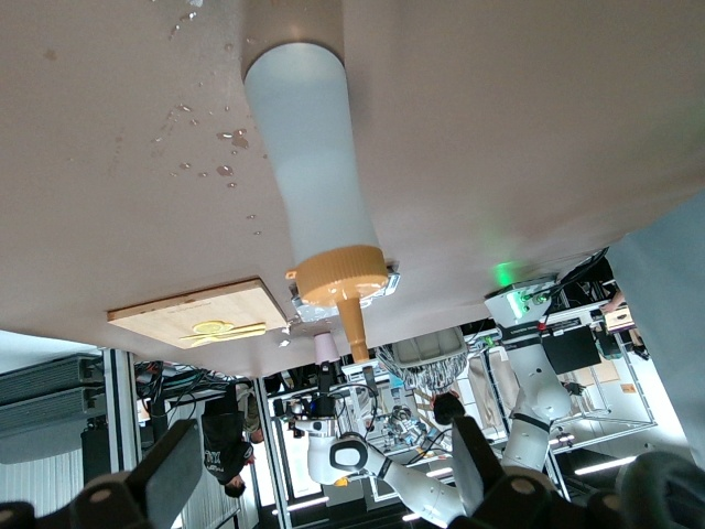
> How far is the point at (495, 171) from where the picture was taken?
around 51.9 centimetres
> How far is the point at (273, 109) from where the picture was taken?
around 26.8 centimetres
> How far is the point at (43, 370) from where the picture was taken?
around 88.2 centimetres
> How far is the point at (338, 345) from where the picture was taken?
around 163.2 centimetres
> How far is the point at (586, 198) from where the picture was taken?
around 70.1 centimetres
